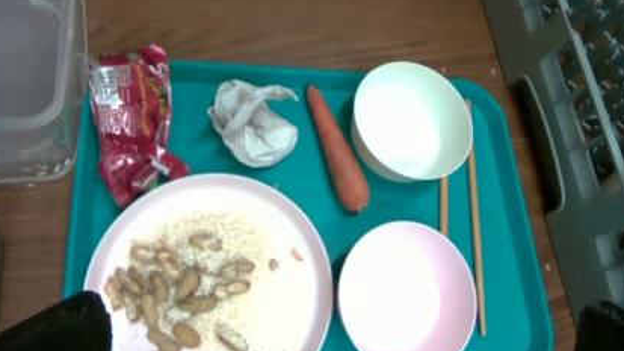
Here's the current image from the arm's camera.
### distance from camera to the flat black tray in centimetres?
Not visible.

### Estimate the distance that separates the point at column 312, row 38 and the pinkish bowl at column 411, row 295. In centimetres, please.
27.4

### Please compute the straight-line distance between the point at column 363, row 142 and the point at column 130, row 217. In centimetres, please.
19.7

### How far does the point at column 160, row 129 sit from the plate at column 268, row 267 in centimetres?
14.4

### depth of the point at column 212, row 165
In centimetres, please.
43.8

